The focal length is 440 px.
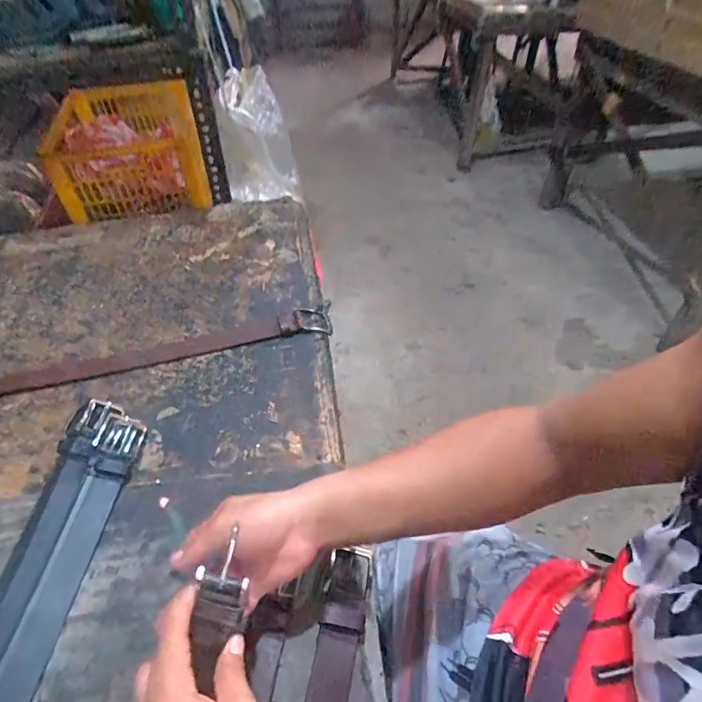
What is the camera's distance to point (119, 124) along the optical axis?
3.629 feet

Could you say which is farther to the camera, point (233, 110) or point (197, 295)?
point (233, 110)

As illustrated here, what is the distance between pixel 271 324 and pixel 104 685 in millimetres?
441

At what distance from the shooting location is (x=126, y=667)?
383mm

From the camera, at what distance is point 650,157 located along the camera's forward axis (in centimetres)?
138.4

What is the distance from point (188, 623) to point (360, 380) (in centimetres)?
126.6

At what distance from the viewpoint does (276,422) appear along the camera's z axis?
0.55 m

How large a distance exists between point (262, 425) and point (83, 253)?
1.736 ft

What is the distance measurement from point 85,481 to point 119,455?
0.137ft

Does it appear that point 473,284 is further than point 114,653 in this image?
Yes

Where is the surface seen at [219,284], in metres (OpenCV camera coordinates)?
(-0.218, -0.111, 0.734)

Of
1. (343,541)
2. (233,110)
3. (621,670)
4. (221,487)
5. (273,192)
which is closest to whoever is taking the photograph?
(621,670)

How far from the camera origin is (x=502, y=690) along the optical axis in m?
0.39

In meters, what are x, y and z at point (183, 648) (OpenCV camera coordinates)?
(-0.110, 0.195, 0.291)

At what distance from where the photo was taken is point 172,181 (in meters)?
0.97

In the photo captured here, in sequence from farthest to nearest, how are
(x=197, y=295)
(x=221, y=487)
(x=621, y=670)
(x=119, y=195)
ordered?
(x=119, y=195), (x=197, y=295), (x=221, y=487), (x=621, y=670)

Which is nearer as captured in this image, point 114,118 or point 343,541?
point 343,541

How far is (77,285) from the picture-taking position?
0.75 meters

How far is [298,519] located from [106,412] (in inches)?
12.92

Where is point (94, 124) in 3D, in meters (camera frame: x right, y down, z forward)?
(-0.653, -0.575, 1.126)

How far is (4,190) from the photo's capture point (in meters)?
1.08

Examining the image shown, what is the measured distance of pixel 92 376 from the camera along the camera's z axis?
0.61 m

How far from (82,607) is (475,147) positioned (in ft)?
8.22
